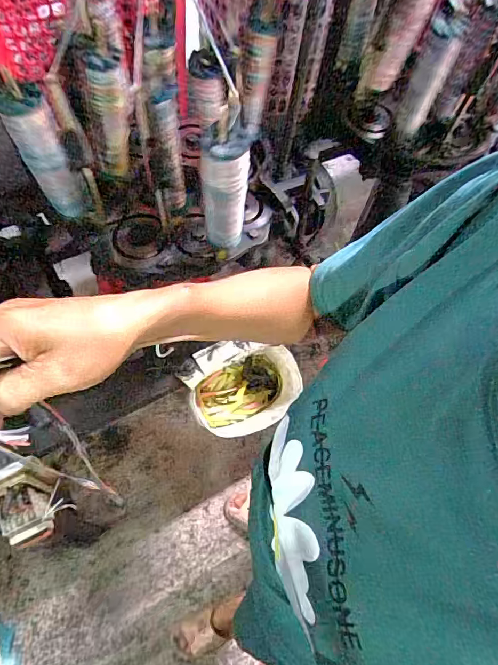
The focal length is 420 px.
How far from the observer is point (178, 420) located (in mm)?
1260

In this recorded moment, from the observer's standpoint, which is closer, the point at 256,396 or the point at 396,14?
the point at 396,14

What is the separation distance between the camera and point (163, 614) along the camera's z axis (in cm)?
101.1

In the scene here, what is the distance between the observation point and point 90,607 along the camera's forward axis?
1.023 m

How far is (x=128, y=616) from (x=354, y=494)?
41.22 inches

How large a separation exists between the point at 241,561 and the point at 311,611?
0.943 metres

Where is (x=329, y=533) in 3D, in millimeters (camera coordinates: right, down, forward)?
(50, 126, 259)

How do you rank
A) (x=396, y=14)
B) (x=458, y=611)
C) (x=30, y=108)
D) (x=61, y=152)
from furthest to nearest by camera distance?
(x=396, y=14) → (x=61, y=152) → (x=30, y=108) → (x=458, y=611)

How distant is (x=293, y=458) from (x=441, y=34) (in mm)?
537

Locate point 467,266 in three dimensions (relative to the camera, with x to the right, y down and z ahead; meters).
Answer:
(0.124, -0.037, 0.242)

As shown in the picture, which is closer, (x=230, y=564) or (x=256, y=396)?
(x=256, y=396)

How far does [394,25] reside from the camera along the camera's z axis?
0.616 metres

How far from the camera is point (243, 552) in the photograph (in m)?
1.109

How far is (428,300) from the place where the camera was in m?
0.257

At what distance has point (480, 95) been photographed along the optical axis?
644 millimetres

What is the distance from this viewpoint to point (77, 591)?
1037 mm

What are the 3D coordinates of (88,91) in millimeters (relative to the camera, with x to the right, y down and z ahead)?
(-176, -261, 464)

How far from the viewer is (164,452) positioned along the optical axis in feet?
3.985

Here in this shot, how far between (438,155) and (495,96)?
0.103 m

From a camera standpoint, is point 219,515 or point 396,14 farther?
point 219,515

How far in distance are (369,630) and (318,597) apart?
0.039m

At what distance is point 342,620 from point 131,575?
1010mm

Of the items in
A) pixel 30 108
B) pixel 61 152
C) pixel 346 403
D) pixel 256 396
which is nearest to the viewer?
pixel 346 403
